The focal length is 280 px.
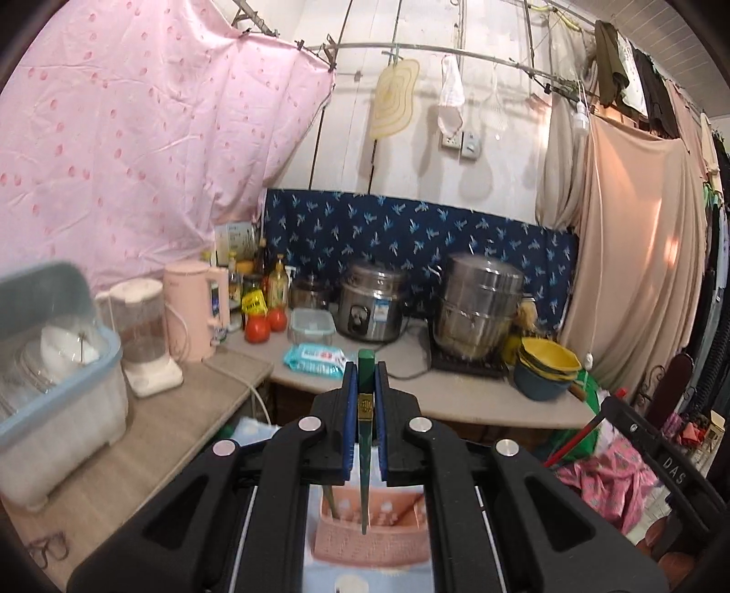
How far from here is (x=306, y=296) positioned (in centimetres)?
112.8

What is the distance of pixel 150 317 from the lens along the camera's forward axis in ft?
1.563

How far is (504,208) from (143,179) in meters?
1.381

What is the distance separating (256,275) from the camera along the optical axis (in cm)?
104.9

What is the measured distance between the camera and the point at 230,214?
1.027 m

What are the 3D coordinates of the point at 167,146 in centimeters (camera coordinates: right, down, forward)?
(-54.6, -41.1, 54.7)

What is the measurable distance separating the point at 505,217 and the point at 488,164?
0.929 feet

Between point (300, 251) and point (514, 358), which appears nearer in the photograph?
point (514, 358)

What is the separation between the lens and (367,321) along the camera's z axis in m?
0.946

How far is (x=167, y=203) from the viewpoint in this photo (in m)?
0.623

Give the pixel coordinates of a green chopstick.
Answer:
[363,461]

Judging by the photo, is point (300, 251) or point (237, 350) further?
point (300, 251)

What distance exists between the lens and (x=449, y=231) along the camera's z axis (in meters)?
1.103

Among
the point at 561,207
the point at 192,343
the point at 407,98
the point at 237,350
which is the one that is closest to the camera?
the point at 192,343

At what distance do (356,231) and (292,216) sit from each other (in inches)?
12.08

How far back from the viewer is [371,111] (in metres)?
1.120

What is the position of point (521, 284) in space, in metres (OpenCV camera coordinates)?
(0.503, -0.037, 0.808)

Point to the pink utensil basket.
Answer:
(369, 538)

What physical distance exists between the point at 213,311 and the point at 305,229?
665 mm
